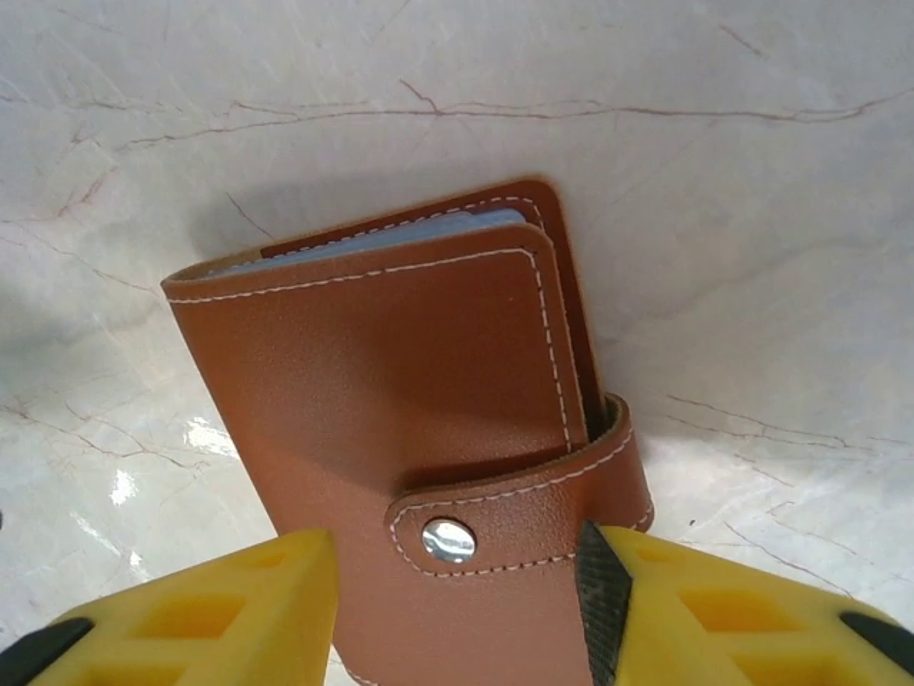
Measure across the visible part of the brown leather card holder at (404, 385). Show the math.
Physical span ≈ 7.3 cm
Opposite edges: (270, 515), (620, 399)
Span in pixels = √((620 − 270)² + (515 − 399)²) = 369 px
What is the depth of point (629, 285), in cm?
9.5
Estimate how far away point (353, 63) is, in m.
0.09
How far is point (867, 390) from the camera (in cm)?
9.2
